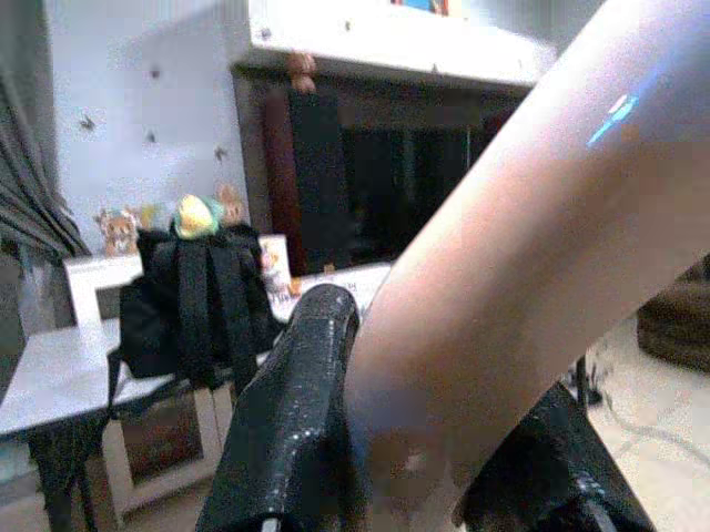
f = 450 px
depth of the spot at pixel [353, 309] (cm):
8.7
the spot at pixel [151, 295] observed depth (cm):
78.6
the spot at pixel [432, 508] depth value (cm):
6.3
